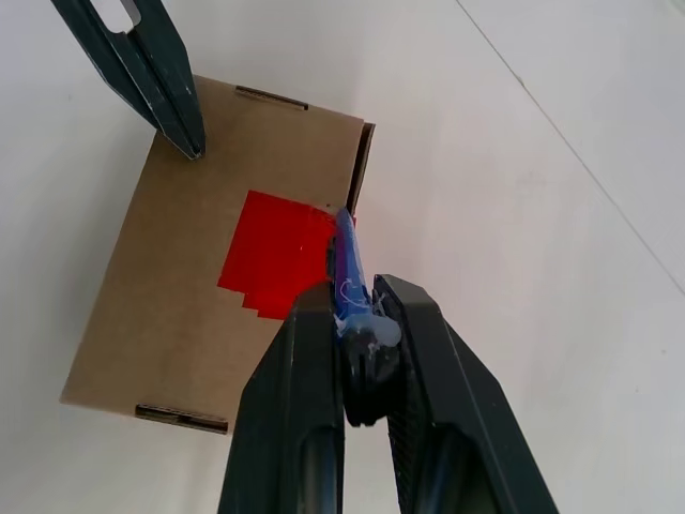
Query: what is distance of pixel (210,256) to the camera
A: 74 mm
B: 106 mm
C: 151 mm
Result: C: 151 mm
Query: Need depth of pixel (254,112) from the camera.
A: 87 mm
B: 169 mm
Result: B: 169 mm
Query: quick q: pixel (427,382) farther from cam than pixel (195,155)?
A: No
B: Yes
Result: A: No
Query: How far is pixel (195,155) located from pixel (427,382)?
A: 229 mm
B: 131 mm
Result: B: 131 mm
